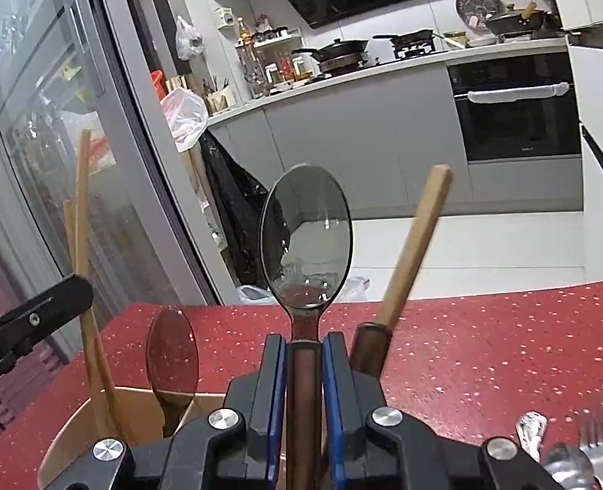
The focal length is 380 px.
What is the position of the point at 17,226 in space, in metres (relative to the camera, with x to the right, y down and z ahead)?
(-0.829, -0.058, 0.875)

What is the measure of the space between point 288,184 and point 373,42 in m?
2.05

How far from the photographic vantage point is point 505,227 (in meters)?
1.52

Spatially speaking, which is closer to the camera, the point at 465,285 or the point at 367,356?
the point at 367,356

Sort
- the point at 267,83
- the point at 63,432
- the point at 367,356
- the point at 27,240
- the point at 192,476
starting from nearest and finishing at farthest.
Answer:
the point at 192,476 < the point at 367,356 < the point at 63,432 < the point at 27,240 < the point at 267,83

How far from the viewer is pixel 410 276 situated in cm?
12.2

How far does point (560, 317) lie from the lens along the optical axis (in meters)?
0.29

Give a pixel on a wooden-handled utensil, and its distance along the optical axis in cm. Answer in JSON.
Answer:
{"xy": [416, 245], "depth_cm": 12.1}

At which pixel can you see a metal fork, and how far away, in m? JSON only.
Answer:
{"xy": [597, 444], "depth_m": 0.161}

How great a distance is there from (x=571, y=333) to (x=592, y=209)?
0.86 m

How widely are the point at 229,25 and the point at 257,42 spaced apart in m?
0.21

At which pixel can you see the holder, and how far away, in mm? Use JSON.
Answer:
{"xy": [67, 433], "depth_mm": 151}

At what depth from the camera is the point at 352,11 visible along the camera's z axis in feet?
6.25

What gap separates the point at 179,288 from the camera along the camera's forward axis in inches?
22.36

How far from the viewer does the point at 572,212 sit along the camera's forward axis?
1.43 meters

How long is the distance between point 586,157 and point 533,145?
0.57 m

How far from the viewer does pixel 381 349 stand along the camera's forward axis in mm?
119

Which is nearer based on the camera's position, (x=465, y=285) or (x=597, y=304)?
(x=597, y=304)

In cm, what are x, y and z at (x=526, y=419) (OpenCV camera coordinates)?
(15.8, 12.2, 21.1)

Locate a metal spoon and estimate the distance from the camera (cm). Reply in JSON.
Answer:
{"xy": [566, 467], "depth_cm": 16.0}

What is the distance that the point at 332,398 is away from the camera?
0.287 ft
